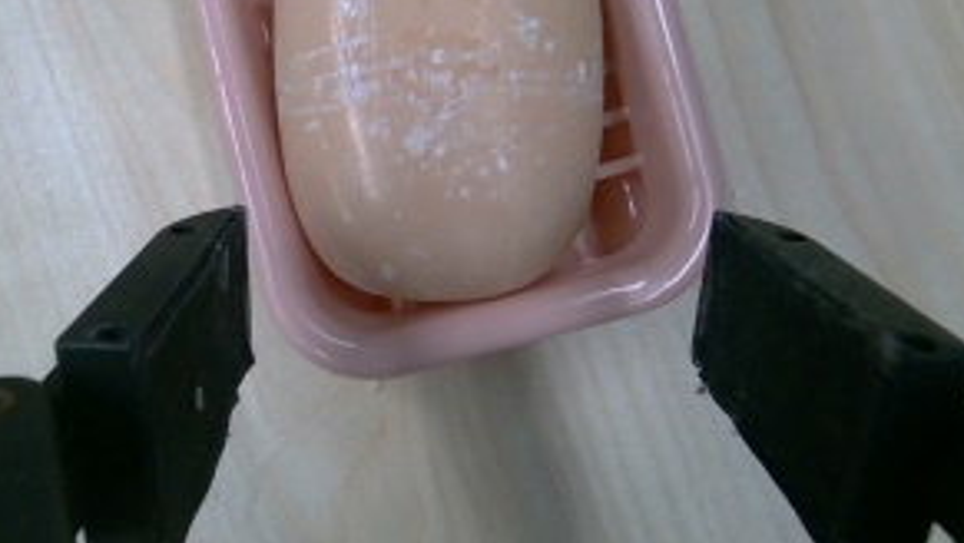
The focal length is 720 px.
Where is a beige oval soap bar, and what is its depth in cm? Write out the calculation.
Location: (435, 28)
Opposite edges: (276, 52), (601, 52)
Apparent span = 601 − 276 = 325 px
Actual span ≈ 5.6 cm
Depth = focal length × actual span / apparent span = 720 × 5.6 / 325 = 12.4 cm
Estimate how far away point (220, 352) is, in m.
0.086
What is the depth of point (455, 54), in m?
0.118
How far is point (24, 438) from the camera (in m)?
0.060
